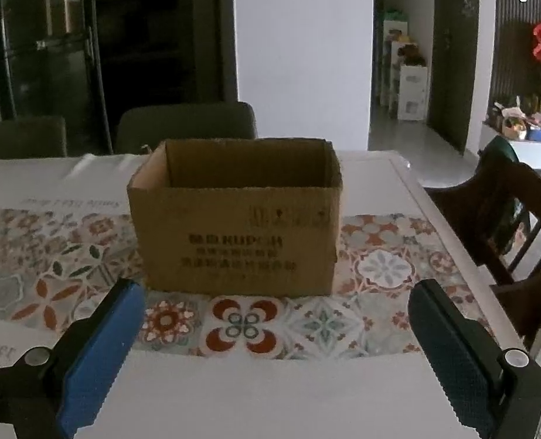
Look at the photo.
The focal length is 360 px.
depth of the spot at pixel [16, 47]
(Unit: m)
roughly 1.483 metres

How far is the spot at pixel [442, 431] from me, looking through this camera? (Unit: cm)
roughly 26.2 centimetres

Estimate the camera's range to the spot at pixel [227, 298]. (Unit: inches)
roughly 17.1 inches

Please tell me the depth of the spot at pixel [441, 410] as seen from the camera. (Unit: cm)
roughly 28.1 centimetres

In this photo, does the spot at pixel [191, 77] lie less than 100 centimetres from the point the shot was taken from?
no

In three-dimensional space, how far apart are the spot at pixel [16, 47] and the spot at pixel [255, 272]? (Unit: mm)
roughly 2032 millimetres

